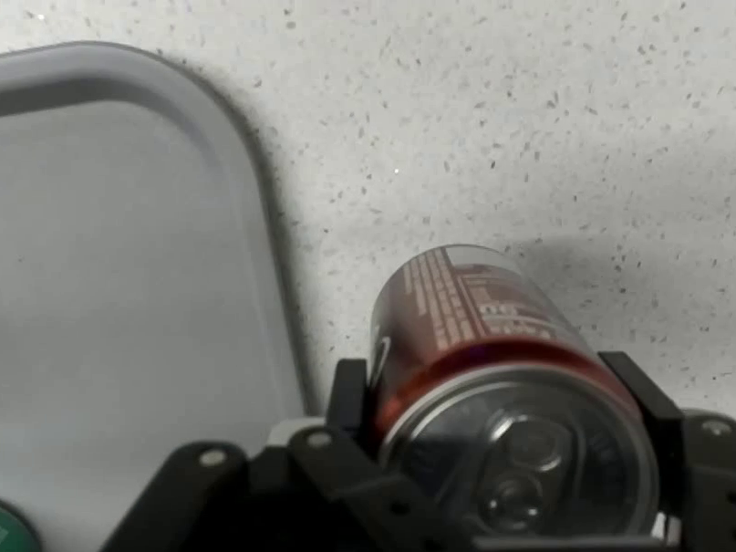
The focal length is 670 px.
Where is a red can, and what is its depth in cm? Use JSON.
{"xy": [509, 427], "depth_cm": 12.9}
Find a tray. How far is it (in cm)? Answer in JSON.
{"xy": [18, 220], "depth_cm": 26.4}
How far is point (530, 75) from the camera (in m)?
0.243
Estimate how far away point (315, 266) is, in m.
0.272
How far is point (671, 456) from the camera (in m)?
0.131
